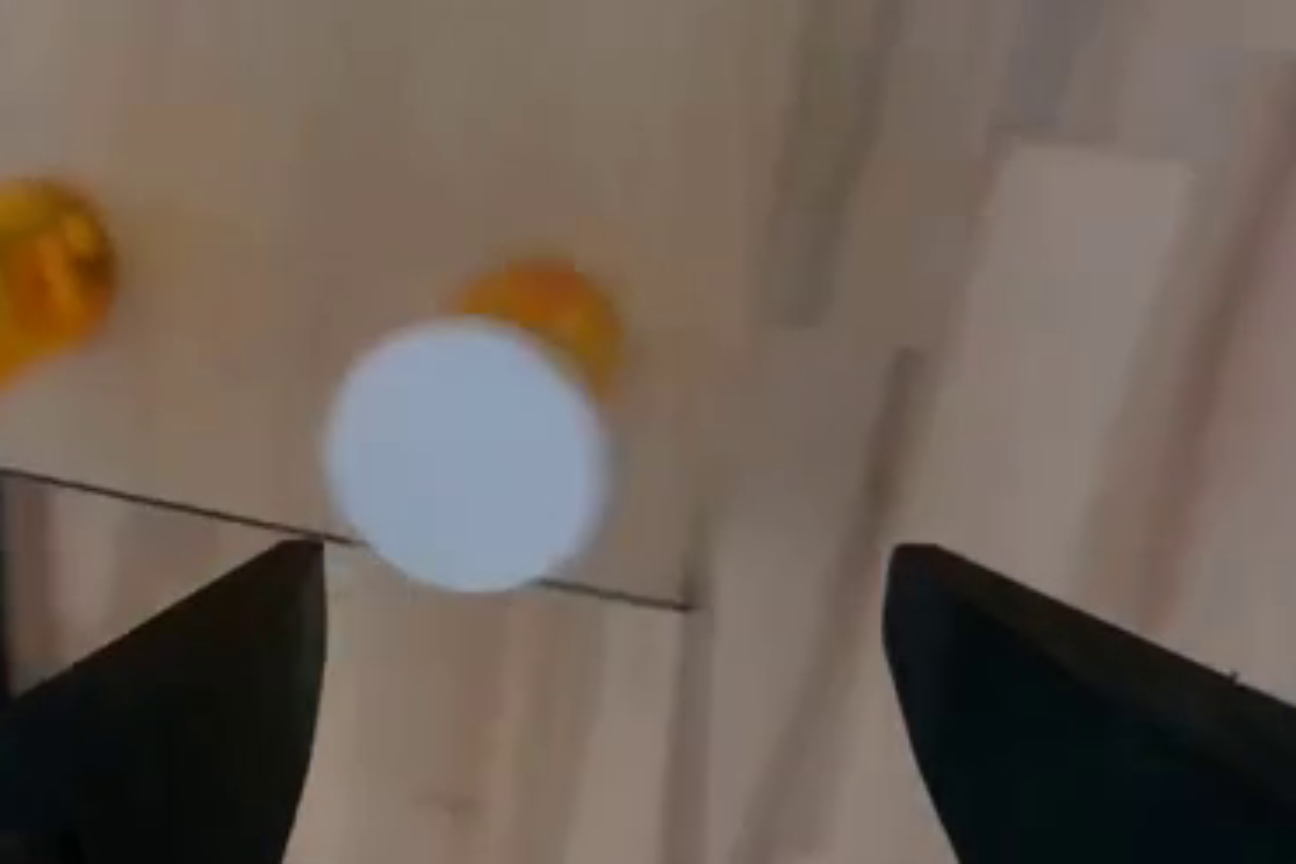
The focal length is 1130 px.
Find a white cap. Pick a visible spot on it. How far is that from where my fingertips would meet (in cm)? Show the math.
Where the fingertips would meet: at (631, 605), depth ~ 11.0 cm
White cap: at (468, 447), depth ~ 17.3 cm
Ahead = object depth - fingertip depth = 17.3 - 11.0 = 6.3 cm
Right of the fingertips ~ -1.9 cm
Down from the fingertips ~ -1.3 cm
Straight-line distance = sqrt(ahead**2 + right**2 + down**2) = sqrt(6.3**2 + (-1.9)**2 + (-1.3)**2) = 6.7 cm
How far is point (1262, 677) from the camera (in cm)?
28.4
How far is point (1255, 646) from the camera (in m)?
0.28
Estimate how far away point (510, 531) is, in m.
0.17
